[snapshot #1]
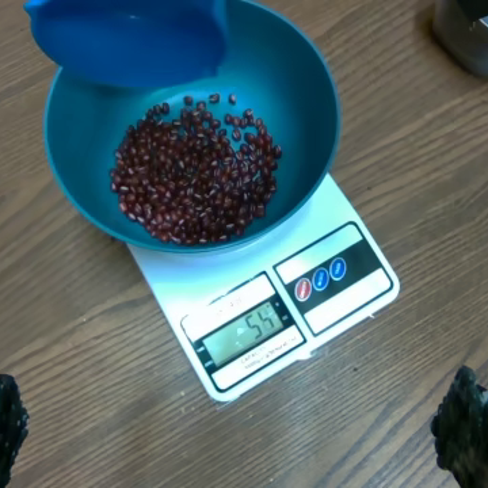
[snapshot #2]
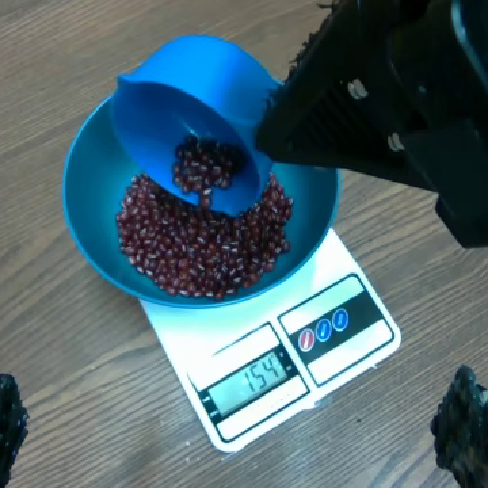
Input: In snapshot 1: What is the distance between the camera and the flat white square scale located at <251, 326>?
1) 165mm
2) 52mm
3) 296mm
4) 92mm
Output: 3
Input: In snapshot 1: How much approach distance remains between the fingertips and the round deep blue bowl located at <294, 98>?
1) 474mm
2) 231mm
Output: 2
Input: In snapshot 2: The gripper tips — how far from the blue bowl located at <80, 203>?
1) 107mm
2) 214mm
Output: 2
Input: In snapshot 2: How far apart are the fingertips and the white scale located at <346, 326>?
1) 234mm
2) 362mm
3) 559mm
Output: 1
